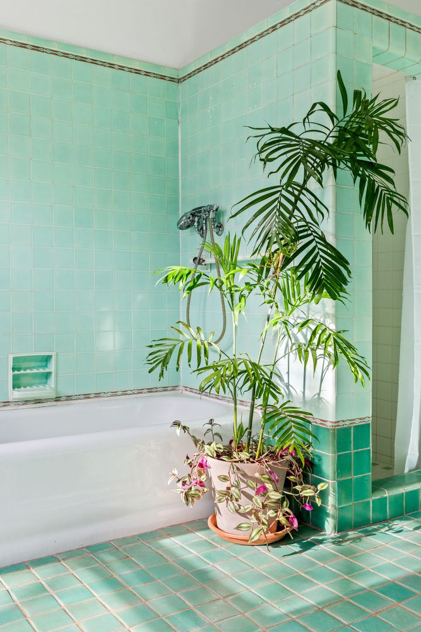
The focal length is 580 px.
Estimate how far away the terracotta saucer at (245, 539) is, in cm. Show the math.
Opposite edges: (208, 519), (286, 536)
Physical span: about 32.9 cm
Apparent span = sqrt((286 - 208)^2 + (536 - 519)^2) = 80 px
Depth = focal length * physical span / apparent span = 580 * 32.9 / 80 = 238.5 cm
